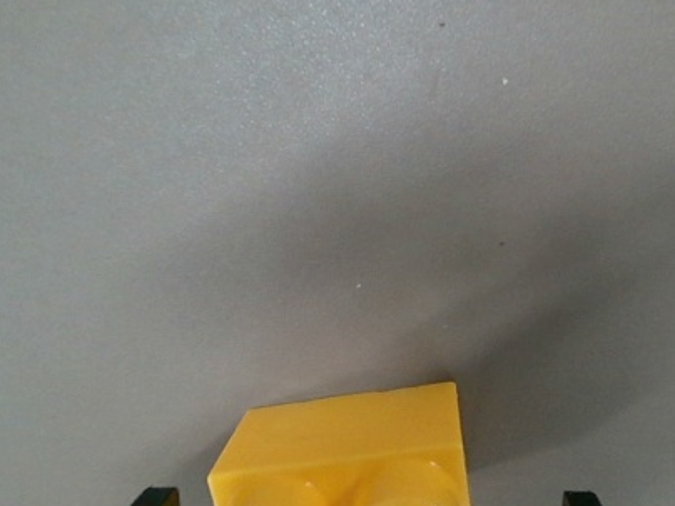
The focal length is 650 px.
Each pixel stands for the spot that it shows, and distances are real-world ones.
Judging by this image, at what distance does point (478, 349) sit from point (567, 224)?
4.3cm

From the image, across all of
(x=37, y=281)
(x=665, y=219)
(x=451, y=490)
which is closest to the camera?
(x=451, y=490)

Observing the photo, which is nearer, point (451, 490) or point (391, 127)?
point (451, 490)

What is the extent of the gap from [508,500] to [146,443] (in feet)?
0.36

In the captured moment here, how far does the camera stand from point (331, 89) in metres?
0.17

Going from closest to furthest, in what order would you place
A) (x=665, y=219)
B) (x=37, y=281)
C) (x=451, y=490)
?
(x=451, y=490) → (x=665, y=219) → (x=37, y=281)

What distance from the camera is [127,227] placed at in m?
0.18

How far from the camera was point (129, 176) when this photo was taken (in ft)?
0.60

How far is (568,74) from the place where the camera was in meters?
0.16

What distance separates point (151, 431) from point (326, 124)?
103 mm

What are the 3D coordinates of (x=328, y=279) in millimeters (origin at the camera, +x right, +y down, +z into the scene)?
(-2, 7, 181)

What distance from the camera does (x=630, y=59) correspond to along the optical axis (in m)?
0.16

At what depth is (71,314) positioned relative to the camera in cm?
19.1

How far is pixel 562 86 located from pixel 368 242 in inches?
2.61

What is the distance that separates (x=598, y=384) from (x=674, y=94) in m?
0.08

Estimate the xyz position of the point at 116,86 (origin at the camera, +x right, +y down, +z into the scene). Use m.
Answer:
(-0.057, -0.044, 0.177)

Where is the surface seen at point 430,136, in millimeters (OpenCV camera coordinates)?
(25, -31, 171)

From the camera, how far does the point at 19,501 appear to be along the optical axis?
20.5 centimetres

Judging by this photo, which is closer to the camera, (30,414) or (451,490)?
(451,490)

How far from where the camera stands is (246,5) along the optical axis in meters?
0.17

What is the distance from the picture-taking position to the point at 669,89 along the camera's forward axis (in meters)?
0.16

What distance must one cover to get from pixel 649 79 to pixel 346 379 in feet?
0.38

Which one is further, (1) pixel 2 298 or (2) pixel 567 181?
(1) pixel 2 298
